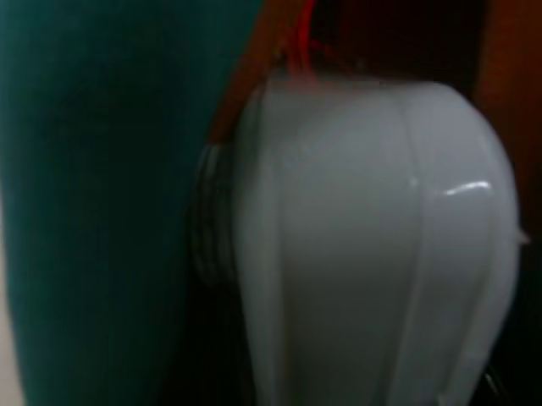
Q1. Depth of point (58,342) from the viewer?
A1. I'd say 8 cm.

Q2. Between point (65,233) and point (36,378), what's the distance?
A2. Close to 4 cm.

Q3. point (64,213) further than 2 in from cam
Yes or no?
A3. yes

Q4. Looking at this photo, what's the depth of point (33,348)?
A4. 7 cm, roughly.

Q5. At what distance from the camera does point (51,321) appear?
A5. I'd estimate 7 cm.

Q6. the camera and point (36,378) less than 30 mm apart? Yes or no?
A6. no

